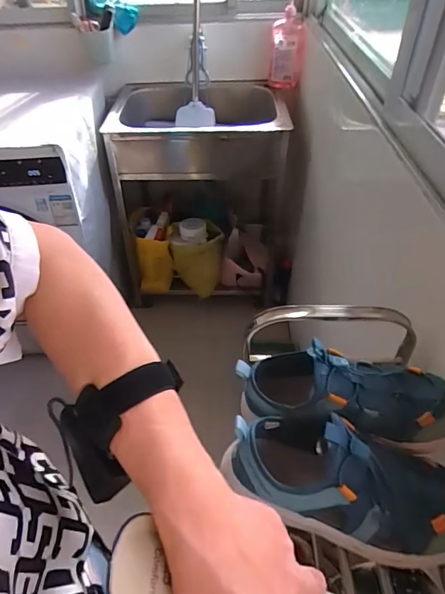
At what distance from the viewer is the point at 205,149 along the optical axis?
1238mm

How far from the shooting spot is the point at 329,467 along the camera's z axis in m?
0.43

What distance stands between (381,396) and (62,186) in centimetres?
95.4

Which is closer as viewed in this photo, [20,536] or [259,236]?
[20,536]

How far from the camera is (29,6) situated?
127.5 centimetres

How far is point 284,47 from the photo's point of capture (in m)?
1.27

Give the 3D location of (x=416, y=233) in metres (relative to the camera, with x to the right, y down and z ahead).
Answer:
(0.649, -0.220, 1.414)

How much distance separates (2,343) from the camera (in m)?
0.27

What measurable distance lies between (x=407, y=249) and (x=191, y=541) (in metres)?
1.43

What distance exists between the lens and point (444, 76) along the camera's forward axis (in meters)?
0.57

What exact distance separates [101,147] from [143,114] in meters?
0.31

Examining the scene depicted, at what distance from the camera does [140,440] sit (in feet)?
0.87

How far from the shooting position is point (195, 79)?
53.21 inches

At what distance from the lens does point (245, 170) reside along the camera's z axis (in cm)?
130.5

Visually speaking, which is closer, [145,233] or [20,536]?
[20,536]

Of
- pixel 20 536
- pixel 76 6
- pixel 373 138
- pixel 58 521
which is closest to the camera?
pixel 20 536

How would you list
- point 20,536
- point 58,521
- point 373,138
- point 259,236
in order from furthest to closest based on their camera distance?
1. point 259,236
2. point 373,138
3. point 58,521
4. point 20,536

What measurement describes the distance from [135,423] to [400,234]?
1392 millimetres

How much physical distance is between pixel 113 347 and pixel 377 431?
13.02 inches

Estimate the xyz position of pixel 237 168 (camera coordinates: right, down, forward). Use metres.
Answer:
(0.046, -0.416, 1.299)

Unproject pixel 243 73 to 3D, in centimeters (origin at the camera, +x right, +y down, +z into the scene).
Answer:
(7.5, -82.9, 145.7)

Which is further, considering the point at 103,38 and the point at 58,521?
the point at 103,38

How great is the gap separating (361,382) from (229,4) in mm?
1264
